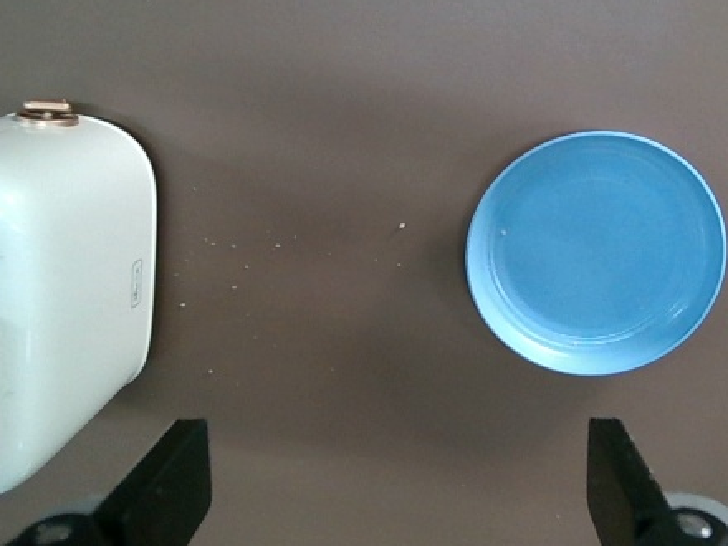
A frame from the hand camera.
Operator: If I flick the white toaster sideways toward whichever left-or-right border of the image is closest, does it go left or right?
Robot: Left.
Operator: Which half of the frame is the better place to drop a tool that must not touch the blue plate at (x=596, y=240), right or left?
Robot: Left.
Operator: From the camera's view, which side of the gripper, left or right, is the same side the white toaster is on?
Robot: Left.
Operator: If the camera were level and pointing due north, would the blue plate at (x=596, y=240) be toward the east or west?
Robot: East.
